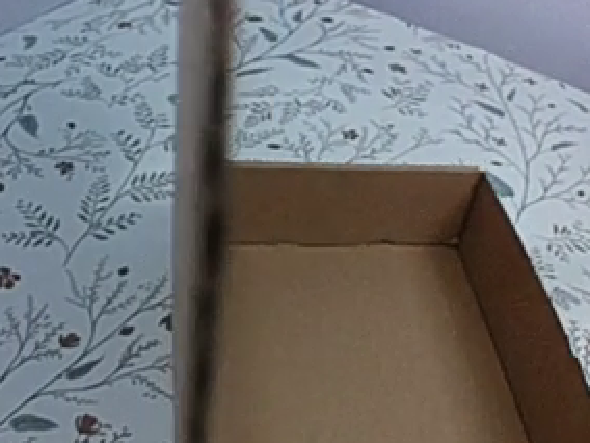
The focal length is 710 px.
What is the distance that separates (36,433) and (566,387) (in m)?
0.253

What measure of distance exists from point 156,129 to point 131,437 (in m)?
0.255

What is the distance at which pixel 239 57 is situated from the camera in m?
0.605

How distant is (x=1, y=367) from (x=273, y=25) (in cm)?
43.7

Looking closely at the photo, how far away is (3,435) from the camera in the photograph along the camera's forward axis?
0.306 m

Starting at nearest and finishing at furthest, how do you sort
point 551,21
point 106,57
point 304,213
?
point 304,213
point 106,57
point 551,21

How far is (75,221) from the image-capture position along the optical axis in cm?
42.3

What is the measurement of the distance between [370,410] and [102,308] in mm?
154

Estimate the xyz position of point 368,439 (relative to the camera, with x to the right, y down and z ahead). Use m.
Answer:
(0.038, 0.106, 0.336)

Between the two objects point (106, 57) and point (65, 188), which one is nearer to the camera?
point (65, 188)

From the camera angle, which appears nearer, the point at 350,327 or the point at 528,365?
the point at 528,365

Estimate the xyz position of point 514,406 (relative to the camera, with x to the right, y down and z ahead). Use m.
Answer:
(0.118, 0.098, 0.360)

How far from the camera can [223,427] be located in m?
0.332

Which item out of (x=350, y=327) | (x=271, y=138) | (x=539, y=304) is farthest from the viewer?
(x=271, y=138)

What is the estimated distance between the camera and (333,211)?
1.365 ft

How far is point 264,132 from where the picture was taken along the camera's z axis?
52.4 cm

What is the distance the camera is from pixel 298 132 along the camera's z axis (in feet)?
1.738

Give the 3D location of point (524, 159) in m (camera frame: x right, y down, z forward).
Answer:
(0.185, -0.048, 0.549)

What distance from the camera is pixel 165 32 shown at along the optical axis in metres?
0.626

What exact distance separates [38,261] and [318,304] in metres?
0.164

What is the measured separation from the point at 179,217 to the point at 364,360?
0.146m

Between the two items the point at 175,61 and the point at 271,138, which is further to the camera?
the point at 175,61

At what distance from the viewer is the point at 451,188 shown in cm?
41.7
